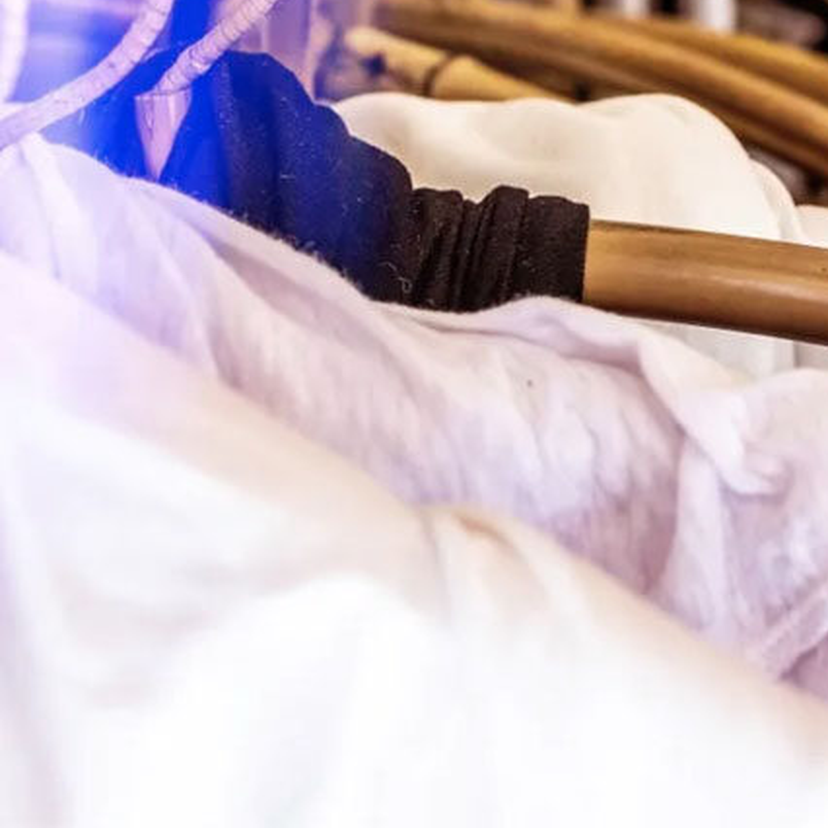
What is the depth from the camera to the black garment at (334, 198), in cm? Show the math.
Opposite edges: (121, 82), (578, 299)
Physical size across the line of sight ≈ 11.0 cm
Size in the image = sqrt((578 - 121)^2 + (299 - 82)^2) = 506 px
Focal length ≈ 4320 px
Depth = focal length * physical size / size in the image = 4320 * 11.0 / 506 = 93.9 cm
